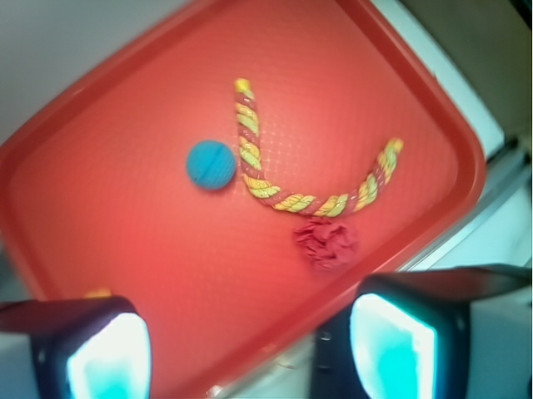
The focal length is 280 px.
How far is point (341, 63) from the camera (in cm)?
24.6
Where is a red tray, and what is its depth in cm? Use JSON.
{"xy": [102, 211], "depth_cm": 24.1}
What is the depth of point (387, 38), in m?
0.236
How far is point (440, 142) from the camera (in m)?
0.243
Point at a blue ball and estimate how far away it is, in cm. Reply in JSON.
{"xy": [211, 162], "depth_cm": 20.9}
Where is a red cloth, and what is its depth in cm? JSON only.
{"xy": [330, 244], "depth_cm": 20.7}
